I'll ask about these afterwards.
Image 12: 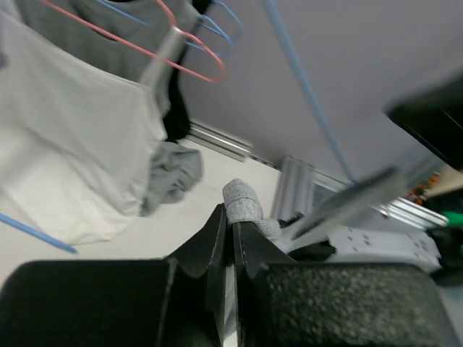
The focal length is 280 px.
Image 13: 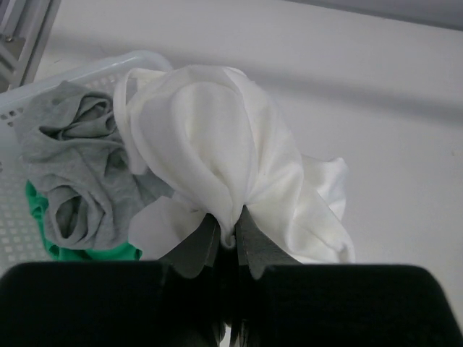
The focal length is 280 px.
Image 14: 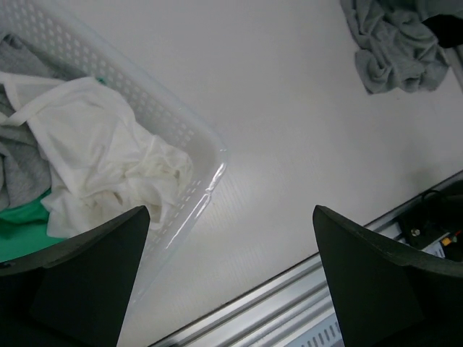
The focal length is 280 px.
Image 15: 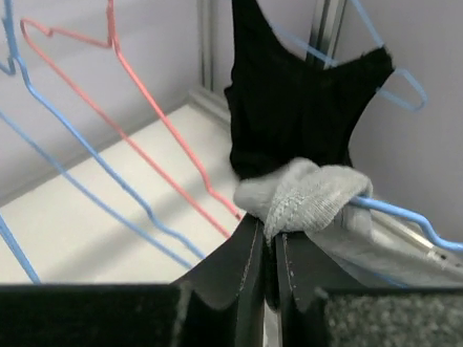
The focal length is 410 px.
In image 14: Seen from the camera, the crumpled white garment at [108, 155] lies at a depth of 26.4 centimeters.
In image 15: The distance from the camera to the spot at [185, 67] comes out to 94.6 centimeters.
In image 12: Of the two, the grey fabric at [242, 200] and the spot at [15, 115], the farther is the spot at [15, 115].
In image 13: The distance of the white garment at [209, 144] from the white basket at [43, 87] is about 31.4 centimeters.
